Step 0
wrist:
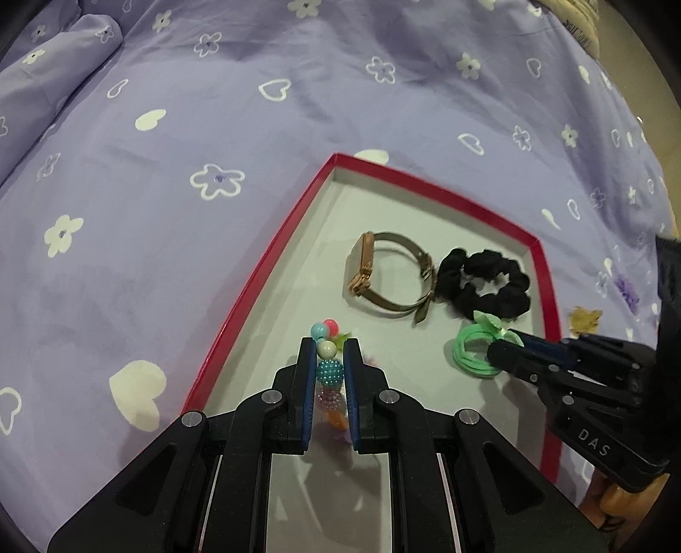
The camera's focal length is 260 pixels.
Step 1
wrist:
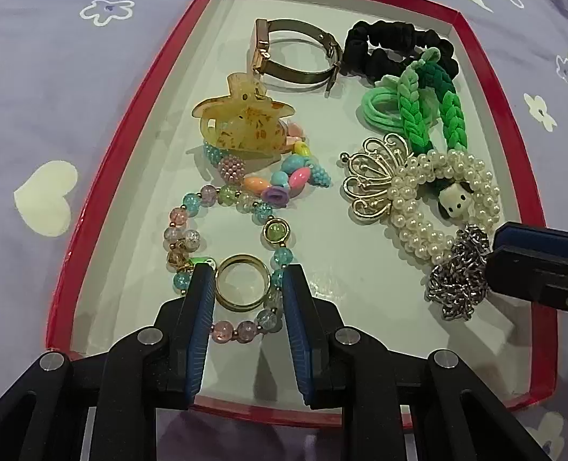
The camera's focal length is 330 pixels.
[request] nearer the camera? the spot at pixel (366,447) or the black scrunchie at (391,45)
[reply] The spot at pixel (366,447) sits closer.
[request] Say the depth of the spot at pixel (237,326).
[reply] Roughly 0.128 m from the viewpoint.
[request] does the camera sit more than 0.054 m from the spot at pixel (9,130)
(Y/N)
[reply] Y
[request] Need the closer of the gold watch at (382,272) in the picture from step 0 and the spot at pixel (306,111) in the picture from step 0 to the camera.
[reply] Closer: the gold watch at (382,272) in the picture from step 0
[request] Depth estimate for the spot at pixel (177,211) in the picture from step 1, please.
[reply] It's roughly 0.138 m from the lens.
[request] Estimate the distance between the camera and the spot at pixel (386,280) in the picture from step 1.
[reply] Around 0.144 m.
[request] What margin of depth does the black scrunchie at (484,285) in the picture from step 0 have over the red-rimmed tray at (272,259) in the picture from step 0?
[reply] Close to 0.027 m.
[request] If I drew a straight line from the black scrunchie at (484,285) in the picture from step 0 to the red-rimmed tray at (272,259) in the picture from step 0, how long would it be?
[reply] I get 0.151 m.
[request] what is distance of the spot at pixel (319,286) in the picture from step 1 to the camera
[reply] Roughly 0.140 m from the viewpoint.
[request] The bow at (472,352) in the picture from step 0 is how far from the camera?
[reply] Around 0.147 m.
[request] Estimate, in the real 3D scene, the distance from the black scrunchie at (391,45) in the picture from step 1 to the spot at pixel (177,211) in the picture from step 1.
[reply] I get 0.177 m.
